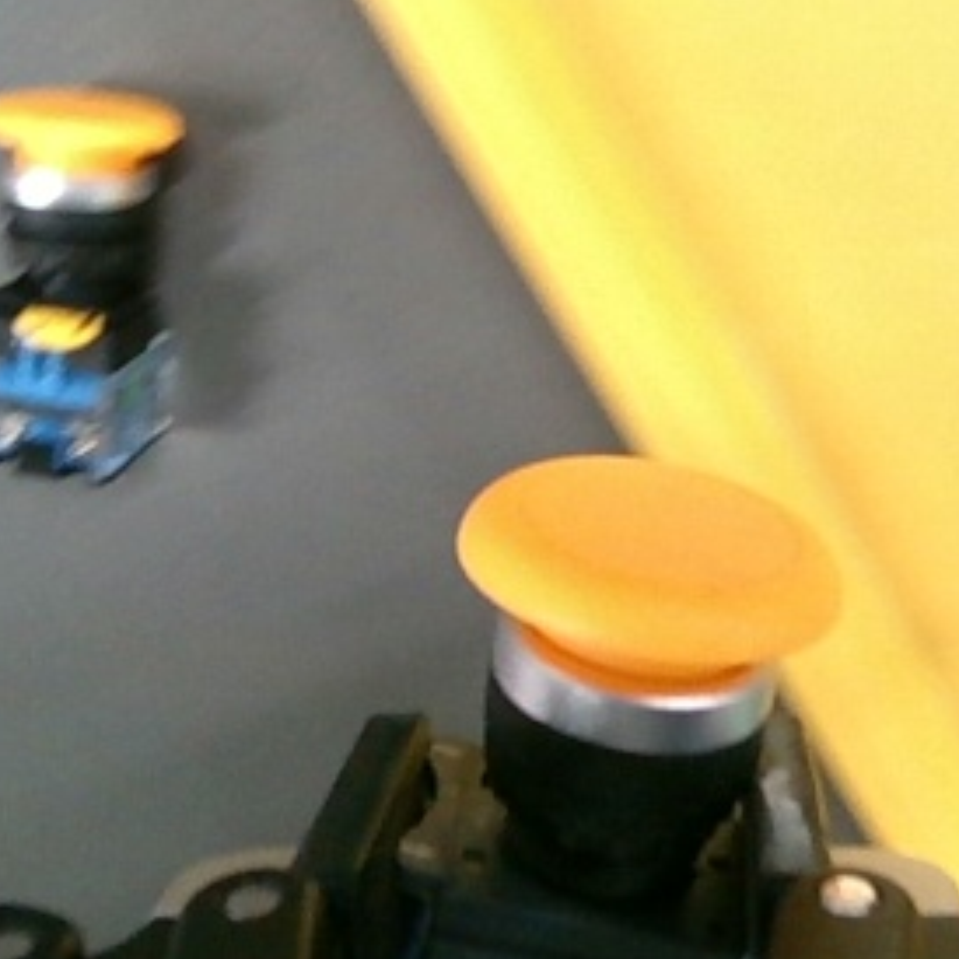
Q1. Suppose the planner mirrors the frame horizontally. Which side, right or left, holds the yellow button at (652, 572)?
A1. left

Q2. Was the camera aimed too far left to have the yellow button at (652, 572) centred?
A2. yes

